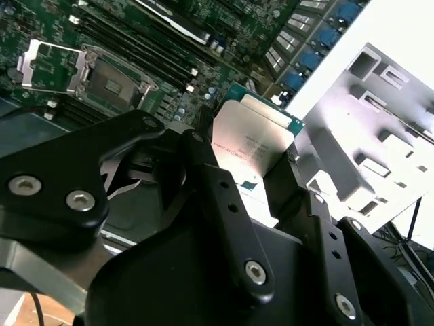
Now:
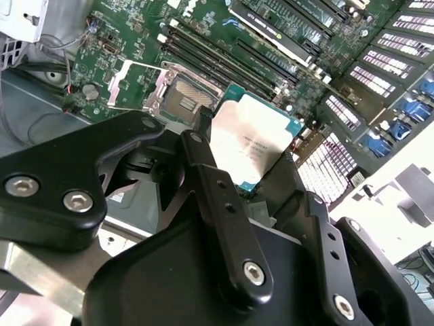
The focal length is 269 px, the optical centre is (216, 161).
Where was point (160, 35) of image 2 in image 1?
[71, 16]
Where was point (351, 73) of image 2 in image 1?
[266, 54]
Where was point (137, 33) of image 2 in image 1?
[54, 15]
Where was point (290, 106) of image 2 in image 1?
[212, 89]
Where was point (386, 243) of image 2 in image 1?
hidden
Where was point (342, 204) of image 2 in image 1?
hidden
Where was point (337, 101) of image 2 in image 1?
[251, 82]
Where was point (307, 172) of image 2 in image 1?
hidden
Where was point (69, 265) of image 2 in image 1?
on the gripper
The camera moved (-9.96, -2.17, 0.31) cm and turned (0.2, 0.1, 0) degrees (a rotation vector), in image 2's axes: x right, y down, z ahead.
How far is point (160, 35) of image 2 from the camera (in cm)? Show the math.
Match in image 1: (71, 16)
Lens distortion: small
Corrected for the turn = (71, 16) rotated by (-0.2, -0.1, 0) degrees = (71, 17)
Disparity in x = 71 − 160 = -89 px
Pixels from centre = 71 − 216 = -145 px
Depth = (focal length × move right − pixels from centre × move ahead) / disparity = (269 × (-9.96) − (-145) × 0.31) / (-89) = (-2679.24 − (-44.95)) / (-89) = -2634.29 / (-89) = 29.6 cm
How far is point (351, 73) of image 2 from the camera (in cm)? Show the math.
Match in image 1: (266, 54)
Lens distortion: small
Corrected for the turn = (266, 54) rotated by (-0.2, -0.1, 0) degrees = (265, 55)
Disparity in x = 265 − 351 = -86 px
Pixels from centre = 265 − 216 = 49 px
Depth = (focal length × move right − pixels from centre × move ahead) / disparity = (269 × (-9.96) − 49 × 0.31) / (-86) = (-2679.24 − 15.19) / (-86) = -2694.43 / (-86) = 31.3 cm
